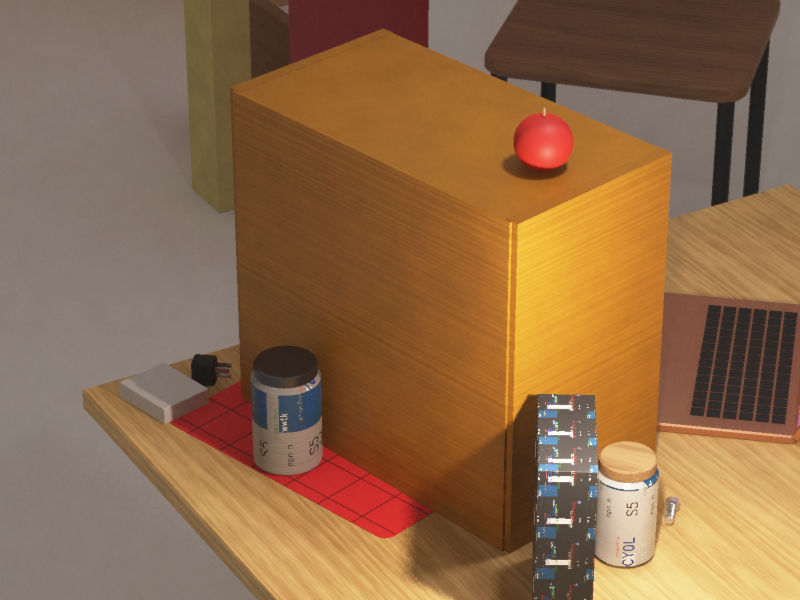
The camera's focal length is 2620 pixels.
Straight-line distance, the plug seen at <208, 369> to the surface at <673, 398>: 0.56 meters.
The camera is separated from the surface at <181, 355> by 4.39 meters.
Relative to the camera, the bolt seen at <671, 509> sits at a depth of 2.91 meters.
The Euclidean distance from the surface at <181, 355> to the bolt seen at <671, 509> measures 1.63 meters.
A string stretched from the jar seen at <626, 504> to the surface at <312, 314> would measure 0.43 meters.
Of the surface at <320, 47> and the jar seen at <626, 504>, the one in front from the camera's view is the jar seen at <626, 504>.
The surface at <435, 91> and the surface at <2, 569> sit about 1.29 meters from each other.
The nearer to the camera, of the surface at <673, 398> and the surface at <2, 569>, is the surface at <673, 398>.
